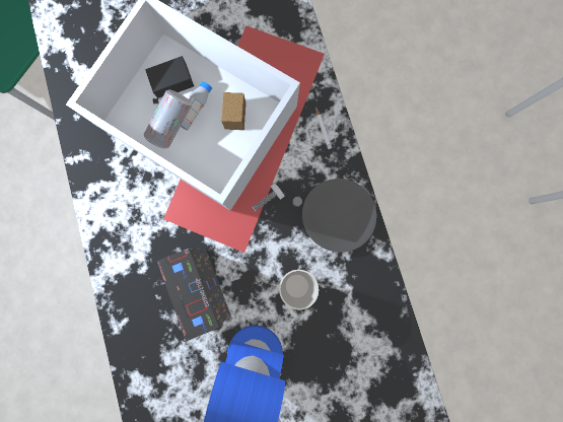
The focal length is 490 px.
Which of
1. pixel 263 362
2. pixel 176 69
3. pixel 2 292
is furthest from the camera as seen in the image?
pixel 2 292

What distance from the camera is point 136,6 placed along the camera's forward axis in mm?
1014

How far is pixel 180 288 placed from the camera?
36.29 inches

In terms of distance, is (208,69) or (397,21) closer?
(208,69)

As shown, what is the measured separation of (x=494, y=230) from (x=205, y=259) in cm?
145.9

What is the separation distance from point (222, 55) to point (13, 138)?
149.0 cm

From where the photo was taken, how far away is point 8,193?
2.083 m

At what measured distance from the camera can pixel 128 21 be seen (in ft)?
3.316

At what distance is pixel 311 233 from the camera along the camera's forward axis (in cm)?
112.9

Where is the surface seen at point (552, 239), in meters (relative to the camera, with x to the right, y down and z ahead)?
(1.109, 0.114, 2.089)

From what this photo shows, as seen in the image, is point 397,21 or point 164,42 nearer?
point 164,42

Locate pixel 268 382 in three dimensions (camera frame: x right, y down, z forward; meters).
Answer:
(-0.021, 0.254, 0.739)

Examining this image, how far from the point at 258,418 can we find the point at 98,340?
1537 millimetres

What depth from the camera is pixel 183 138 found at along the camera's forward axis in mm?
1160

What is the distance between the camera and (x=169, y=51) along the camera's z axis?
1178 millimetres

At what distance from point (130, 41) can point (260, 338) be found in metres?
0.727

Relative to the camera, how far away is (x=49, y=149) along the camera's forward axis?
6.890 feet
